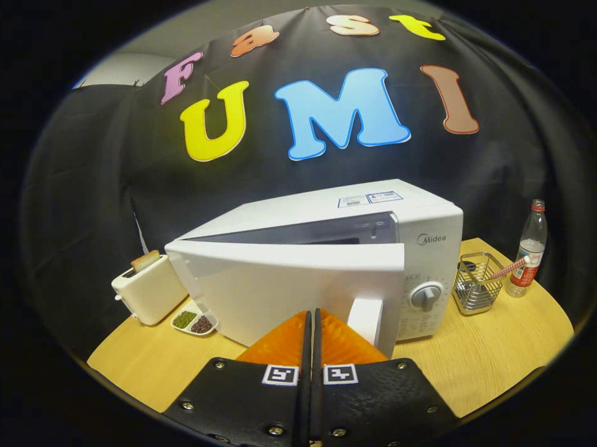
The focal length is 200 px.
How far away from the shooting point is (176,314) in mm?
419

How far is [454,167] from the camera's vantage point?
0.427m

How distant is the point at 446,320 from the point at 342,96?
0.654 metres

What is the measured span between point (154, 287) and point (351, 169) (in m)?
0.656

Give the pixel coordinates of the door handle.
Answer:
[365,320]

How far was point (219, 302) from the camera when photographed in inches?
8.95

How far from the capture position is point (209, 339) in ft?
1.085

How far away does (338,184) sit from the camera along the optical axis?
21.87 inches

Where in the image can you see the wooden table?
[491,354]

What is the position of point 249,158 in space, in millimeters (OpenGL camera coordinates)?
(-155, 234, -594)

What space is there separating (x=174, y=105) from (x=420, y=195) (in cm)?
94.5

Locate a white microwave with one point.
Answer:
(348, 205)

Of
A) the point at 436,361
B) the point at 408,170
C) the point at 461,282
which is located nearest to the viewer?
the point at 436,361

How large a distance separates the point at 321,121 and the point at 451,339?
25.32 inches

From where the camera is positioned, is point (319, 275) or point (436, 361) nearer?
point (319, 275)

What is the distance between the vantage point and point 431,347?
199 mm

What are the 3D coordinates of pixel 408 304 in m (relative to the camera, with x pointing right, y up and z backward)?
(0.129, -0.110, -0.198)

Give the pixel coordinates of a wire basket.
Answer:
[477, 282]

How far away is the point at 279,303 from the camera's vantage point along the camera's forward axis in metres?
0.163

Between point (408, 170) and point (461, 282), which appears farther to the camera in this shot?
point (408, 170)

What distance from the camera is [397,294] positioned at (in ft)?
0.374

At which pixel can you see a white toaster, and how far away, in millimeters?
(149, 292), 400 millimeters

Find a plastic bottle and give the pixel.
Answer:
(528, 248)
